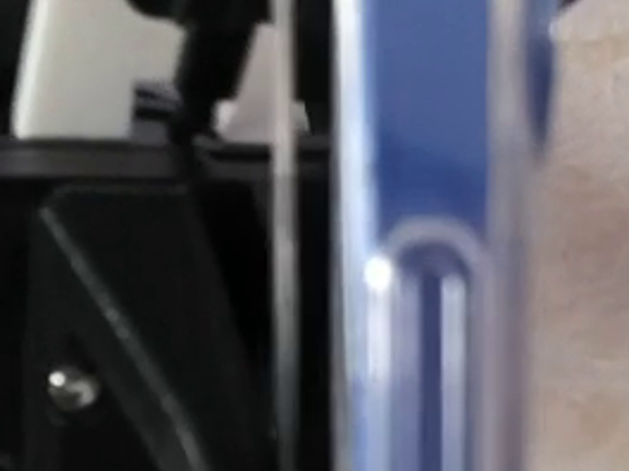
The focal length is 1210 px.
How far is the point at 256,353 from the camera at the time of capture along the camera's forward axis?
0.15 m

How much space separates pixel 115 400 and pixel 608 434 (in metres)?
0.32

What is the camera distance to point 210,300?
0.15 meters

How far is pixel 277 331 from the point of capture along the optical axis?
0.15m

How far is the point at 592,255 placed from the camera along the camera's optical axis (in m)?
0.53

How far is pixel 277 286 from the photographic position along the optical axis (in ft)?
0.53

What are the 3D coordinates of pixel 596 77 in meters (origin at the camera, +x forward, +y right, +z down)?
(0.634, 0.149, -0.085)

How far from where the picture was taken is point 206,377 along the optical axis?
14.6 centimetres

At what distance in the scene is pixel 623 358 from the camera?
1.556ft

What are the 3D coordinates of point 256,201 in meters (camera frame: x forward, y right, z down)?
(0.173, -0.008, -0.005)

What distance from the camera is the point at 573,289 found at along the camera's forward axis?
52.4 centimetres

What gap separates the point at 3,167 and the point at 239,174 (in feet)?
0.11

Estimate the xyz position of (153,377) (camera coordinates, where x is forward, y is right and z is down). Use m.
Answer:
(0.147, -0.020, 0.017)

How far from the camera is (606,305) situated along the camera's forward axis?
502mm

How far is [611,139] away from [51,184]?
1.498 ft
